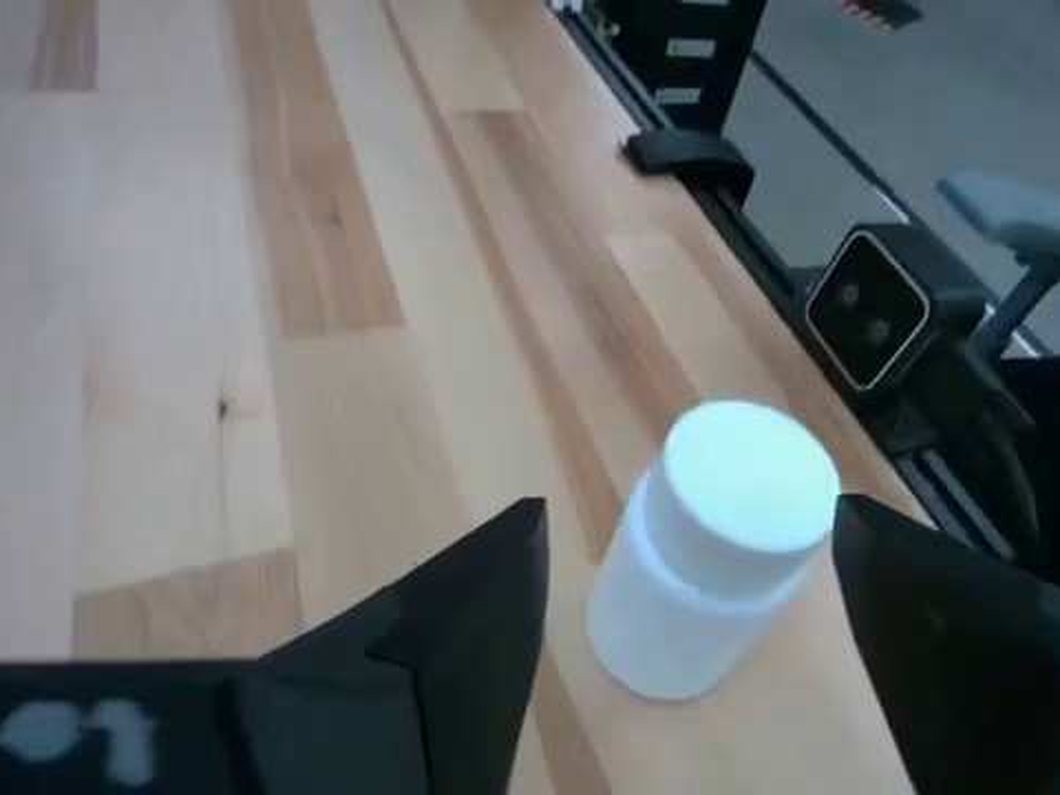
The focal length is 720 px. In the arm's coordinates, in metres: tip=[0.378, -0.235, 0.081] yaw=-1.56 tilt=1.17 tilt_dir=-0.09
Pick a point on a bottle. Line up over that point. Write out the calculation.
Bottle: pixel (729, 509)
Going straight down, the gripper lands at: (598, 737)
Error right in the image: about 0.009 m
Error up in the image: about 0.015 m
Image right, in the arm's axes = (cos(yaw), sin(yaw)) = (cos(-1.56), sin(-1.56)) = (0.011, -1.000)
Image up, in the arm's axes = (-sin(yaw), cos(yaw)) = (1.000, 0.011)
Move = error right * image right + error up * image up = 0.009 * (0.011, -1.000) + 0.015 * (1.000, 0.011) = (0.015, -0.009) m
New position = tip + move = (0.378, -0.235) + (0.015, -0.009) = (0.393, -0.244) m
Distance to move = sqrt(0.015^2 + (-0.009)^2) = 0.017 m
Lined up already (within 0.02 m)? 0.017 < 0.02, so yes
